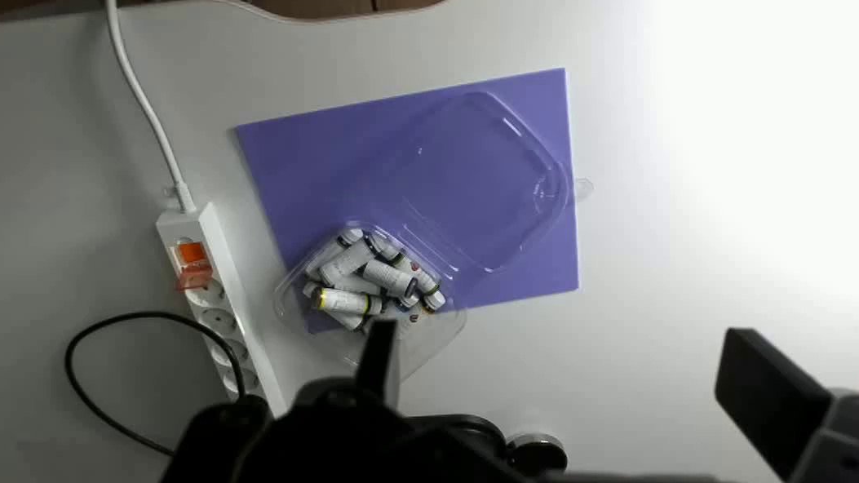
- Judging by the image, how wide do you think the lid at (475, 177) is, in m? Leave out the unit.
= 0.182
- How far is the purple sheet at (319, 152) from me, looking through this camera, in m? Leave out the unit.
= 0.609
- For this image, determine the depth of the power strip. Give it in m. Leave out the unit.
= 0.654
- I'd like to know the distance between the lid at (475, 177) and the power strip at (217, 303). Give it in m. Leave out the unit.
= 0.312
- distance camera the lid at (475, 177)
Give it in m. Leave out the unit.
= 0.634
